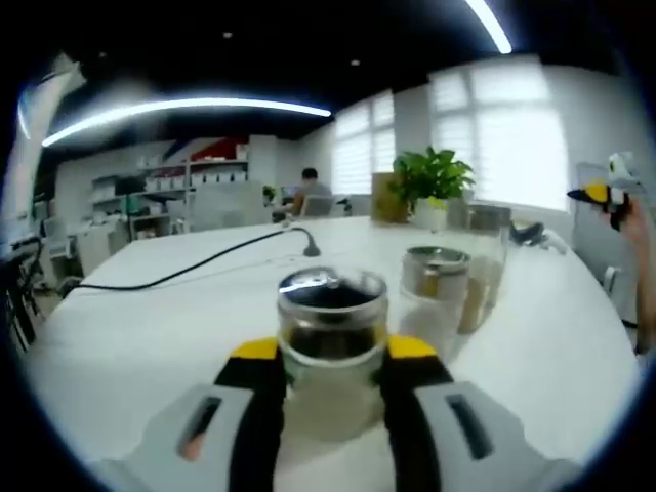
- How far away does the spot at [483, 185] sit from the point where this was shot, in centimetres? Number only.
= 193.1
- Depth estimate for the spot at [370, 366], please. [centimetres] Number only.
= 8.2
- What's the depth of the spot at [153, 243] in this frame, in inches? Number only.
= 22.8
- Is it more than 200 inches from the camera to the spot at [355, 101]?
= no
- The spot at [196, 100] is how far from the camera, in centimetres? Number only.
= 226.9
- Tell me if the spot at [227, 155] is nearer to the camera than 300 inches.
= yes
